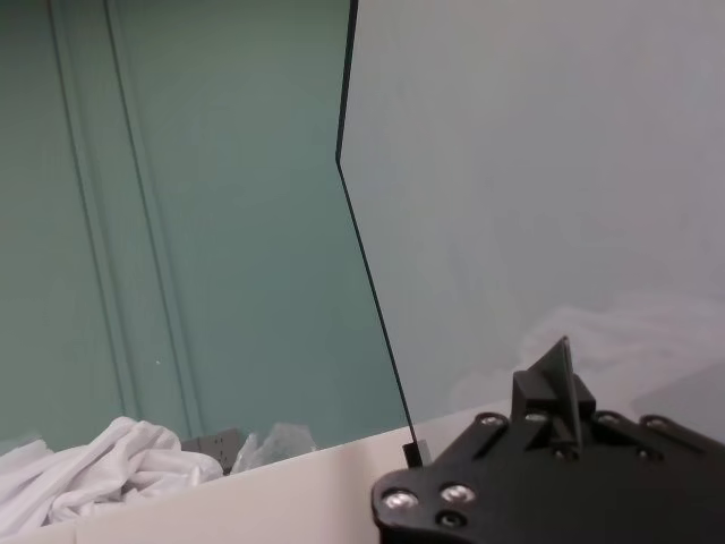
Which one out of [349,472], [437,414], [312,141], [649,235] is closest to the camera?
[649,235]

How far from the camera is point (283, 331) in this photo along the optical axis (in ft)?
5.34

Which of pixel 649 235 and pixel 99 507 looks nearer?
pixel 649 235

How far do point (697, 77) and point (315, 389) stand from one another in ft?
4.74

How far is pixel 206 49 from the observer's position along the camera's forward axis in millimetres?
1788

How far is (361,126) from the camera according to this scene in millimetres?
744

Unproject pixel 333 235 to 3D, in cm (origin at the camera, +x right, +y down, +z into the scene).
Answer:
(-9.9, -11.5, 170.7)

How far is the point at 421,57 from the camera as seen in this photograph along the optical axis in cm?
48.4

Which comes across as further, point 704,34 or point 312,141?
point 312,141

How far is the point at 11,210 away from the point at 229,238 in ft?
1.64

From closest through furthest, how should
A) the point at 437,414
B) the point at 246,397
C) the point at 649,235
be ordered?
the point at 649,235 < the point at 437,414 < the point at 246,397

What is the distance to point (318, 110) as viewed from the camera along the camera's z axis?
1.79 metres

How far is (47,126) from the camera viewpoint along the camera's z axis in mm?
1677

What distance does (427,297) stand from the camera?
0.63 metres

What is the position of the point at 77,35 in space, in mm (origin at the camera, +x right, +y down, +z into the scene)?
(-747, -621, 1751)

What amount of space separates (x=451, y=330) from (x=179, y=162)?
4.251 feet

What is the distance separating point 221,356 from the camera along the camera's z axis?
1594mm

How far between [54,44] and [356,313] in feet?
3.32

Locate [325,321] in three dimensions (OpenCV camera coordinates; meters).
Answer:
(-0.114, 0.096, 1.650)

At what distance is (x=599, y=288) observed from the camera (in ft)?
1.01

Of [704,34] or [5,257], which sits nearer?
[704,34]

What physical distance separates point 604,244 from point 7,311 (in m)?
1.56

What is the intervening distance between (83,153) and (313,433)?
34.33 inches
